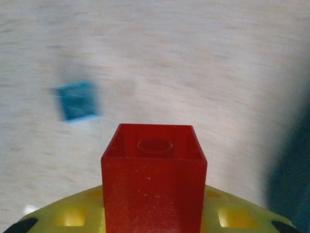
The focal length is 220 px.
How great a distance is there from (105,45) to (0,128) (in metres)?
0.124

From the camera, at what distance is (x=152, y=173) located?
6.2 cm

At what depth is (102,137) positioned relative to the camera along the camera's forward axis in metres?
0.211

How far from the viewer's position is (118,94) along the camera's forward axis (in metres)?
0.208

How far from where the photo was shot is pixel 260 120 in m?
0.236

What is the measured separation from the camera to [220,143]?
0.232 meters

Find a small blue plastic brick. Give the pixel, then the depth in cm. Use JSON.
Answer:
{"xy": [76, 100], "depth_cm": 18.2}

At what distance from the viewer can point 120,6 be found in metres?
0.199

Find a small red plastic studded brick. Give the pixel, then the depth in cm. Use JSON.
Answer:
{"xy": [154, 183], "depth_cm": 6.3}

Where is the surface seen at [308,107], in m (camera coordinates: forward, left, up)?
(0.242, -0.171, 0.010)

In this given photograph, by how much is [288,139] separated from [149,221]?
0.763 feet

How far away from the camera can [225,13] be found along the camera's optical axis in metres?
0.216

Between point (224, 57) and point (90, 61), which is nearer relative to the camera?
point (90, 61)

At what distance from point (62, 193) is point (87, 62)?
13.0 cm

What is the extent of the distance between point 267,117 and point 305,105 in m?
0.048

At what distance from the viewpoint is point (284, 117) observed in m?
0.240

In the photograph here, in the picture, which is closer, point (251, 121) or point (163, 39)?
point (163, 39)

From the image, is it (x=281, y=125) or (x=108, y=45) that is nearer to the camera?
(x=108, y=45)

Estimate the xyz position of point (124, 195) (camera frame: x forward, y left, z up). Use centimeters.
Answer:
(6.3, 0.9, -2.3)
